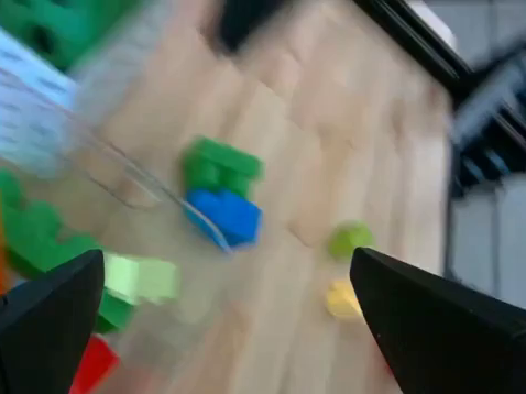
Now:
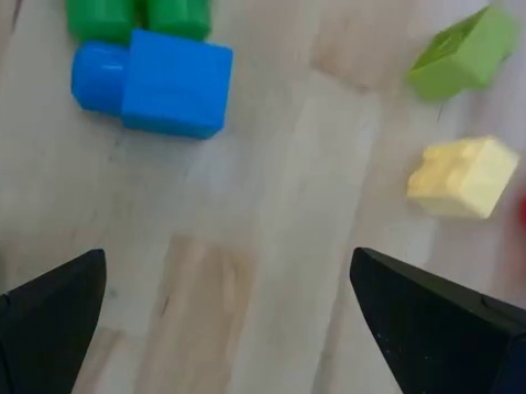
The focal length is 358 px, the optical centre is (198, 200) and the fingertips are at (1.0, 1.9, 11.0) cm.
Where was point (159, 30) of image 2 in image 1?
[232, 191]
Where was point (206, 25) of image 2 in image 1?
[246, 195]
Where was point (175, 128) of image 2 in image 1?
[234, 237]
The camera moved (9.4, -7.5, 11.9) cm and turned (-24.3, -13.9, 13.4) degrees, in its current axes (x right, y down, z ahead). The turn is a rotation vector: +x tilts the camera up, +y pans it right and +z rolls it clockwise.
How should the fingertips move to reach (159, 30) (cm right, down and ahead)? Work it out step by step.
In image 1: (232, 191)
Lens distortion: small
Corrected for the turn = (232, 191) rotated by (24.3, 13.9, -13.4) degrees = (310, 1)
Parallax in x = 310 - 159 = 151 px
Pixels from centre = 310 - 198 = 112 px
Depth = (focal length * move right - pixels from centre * move ahead) / parallax = (358 * 9.4 - 112 * 11.9) / 151 = (3365.2 - 1332.8) / 151 = 2032.4 / 151 = 13.5 cm
Right of the camera = (x - centre x) * depth / focal length = (159 - 198) * 13.5 / 358 = -1.5 cm
Down from the camera = (y - centre y) * depth / focal length = (30 - 200) * 13.5 / 358 = -6.4 cm
Offset = (right, down, depth) - fingertips = (-1.5, -6.4, 13.5) - (1.0, 1.9, 11.0) = (-2.5, -8.3, 2.5) cm
Between the fingers? no
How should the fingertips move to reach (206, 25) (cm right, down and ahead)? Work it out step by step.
In image 1: (246, 195)
Lens distortion: small
Corrected for the turn = (246, 195) rotated by (24.3, 13.9, -13.4) degrees = (328, 1)
Parallax in x = 328 - 206 = 122 px
Pixels from centre = 328 - 198 = 130 px
Depth = (focal length * move right - pixels from centre * move ahead) / parallax = (358 * 9.4 - 130 * 11.9) / 122 = (3365.2 - 1547) / 122 = 1818.2 / 122 = 14.9 cm
Right of the camera = (x - centre x) * depth / focal length = (206 - 198) * 14.9 / 358 = 0.3 cm
Down from the camera = (y - centre y) * depth / focal length = (25 - 200) * 14.9 / 358 = -7.3 cm
Offset = (right, down, depth) - fingertips = (0.3, -7.3, 14.9) - (1.0, 1.9, 11.0) = (-0.7, -9.2, 3.9) cm
Between the fingers? no
